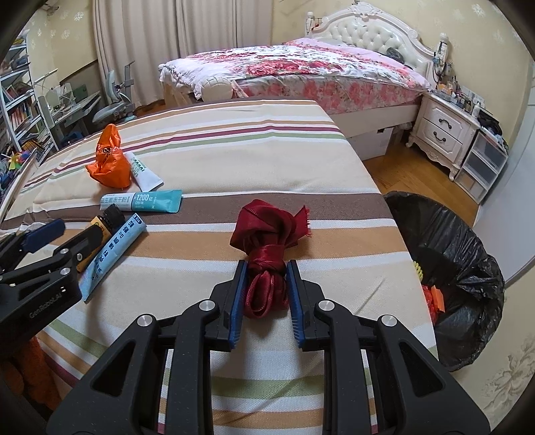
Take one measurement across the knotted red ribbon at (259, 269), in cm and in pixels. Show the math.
Actual size ≈ 6.2 cm
Endpoints: (245, 315), (279, 208)
Apparent size = √((279 - 245)² + (315 - 208)²) = 112 px
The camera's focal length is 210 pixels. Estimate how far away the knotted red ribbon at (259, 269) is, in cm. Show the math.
Distance = focal length × actual size / apparent size = 210 × 6.2 / 112 = 11.6 cm
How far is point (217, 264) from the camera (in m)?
0.13
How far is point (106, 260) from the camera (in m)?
0.12
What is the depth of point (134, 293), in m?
0.11
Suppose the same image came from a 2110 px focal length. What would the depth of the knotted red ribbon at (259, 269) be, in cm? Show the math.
Distance = focal length × actual size / apparent size = 2110 × 6.2 / 112 = 116.8 cm
